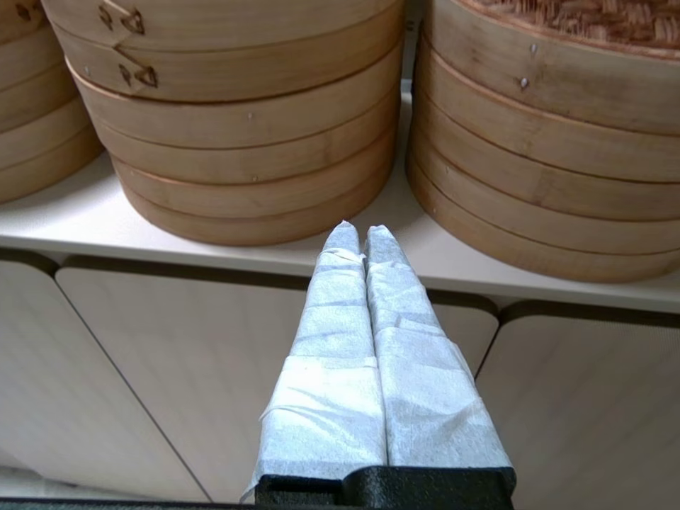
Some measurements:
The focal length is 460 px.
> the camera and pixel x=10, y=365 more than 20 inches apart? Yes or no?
Yes
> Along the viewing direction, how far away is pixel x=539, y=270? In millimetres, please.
Looks like 365 millimetres.
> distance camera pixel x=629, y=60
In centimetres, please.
It's 25 centimetres away.
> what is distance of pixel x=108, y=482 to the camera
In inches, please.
Somewhere near 44 inches.
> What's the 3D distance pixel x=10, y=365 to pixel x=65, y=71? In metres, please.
0.44 metres
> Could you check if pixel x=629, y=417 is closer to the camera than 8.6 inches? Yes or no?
No
